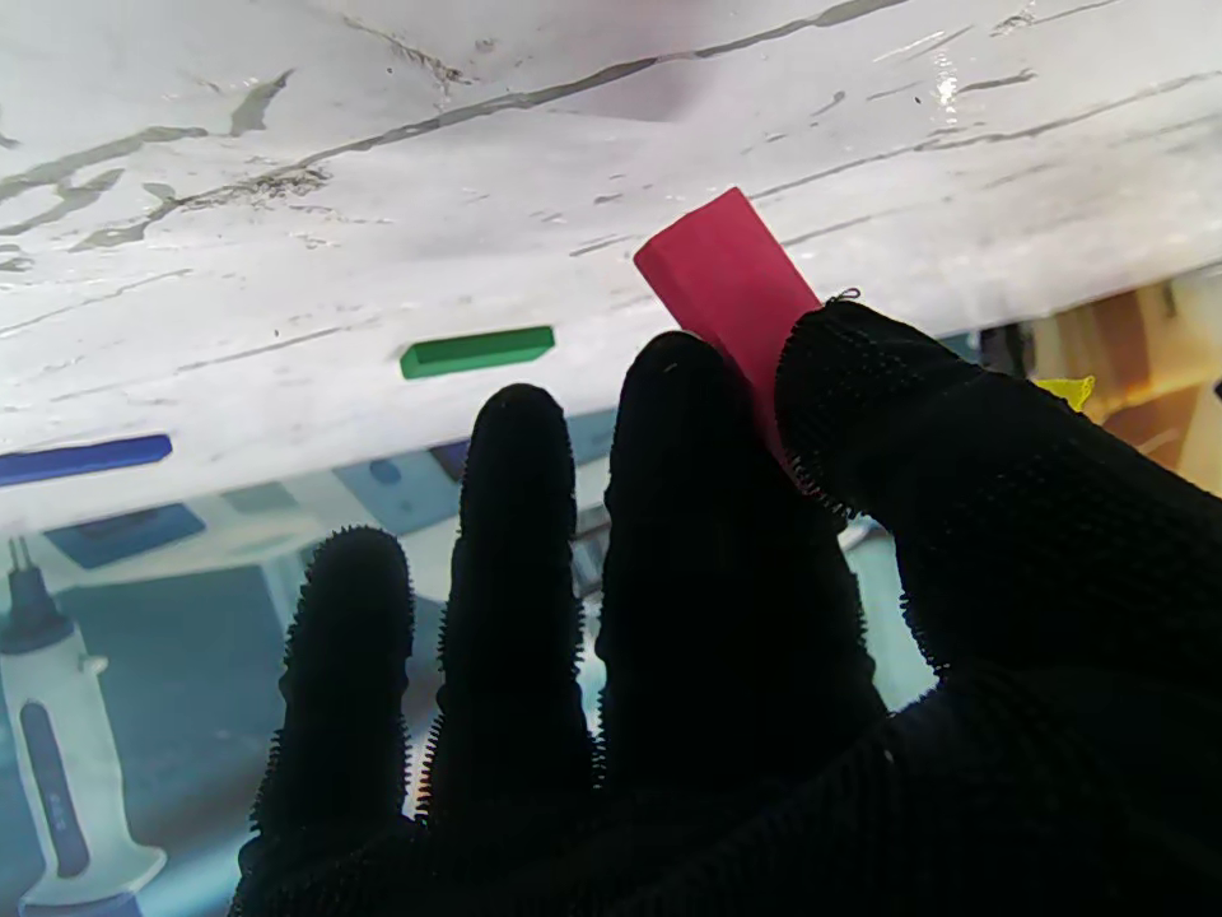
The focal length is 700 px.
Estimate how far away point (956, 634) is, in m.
0.067
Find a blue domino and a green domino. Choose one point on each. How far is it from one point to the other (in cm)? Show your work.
Blue domino: pixel (121, 454), depth ≈ 20.6 cm
Green domino: pixel (455, 354), depth ≈ 19.5 cm
Gap in the image plane ≈ 10.8 cm
Depth gap = 20.6 - 19.5 = 1.1 cm
Total distance = √(gap in the image plane² + depth gap²) = √(10.8² + 1.1²) = 10.9 cm
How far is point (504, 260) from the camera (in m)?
0.141
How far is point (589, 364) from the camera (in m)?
0.290
